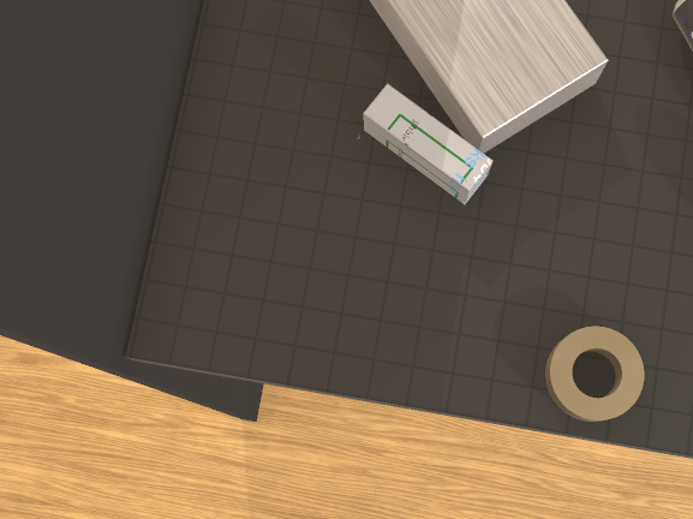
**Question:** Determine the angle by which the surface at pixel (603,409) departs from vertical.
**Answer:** 90 deg

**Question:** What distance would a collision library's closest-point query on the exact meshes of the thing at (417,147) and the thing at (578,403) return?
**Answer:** 11.1 cm

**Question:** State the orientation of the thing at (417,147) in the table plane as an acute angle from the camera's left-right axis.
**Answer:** 38 deg

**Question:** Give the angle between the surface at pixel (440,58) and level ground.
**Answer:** 0 deg

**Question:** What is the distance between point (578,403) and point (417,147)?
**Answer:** 19.4 cm

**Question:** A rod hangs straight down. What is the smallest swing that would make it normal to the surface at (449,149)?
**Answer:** 0 deg

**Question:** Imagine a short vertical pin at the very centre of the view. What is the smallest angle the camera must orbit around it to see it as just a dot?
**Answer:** 12 deg

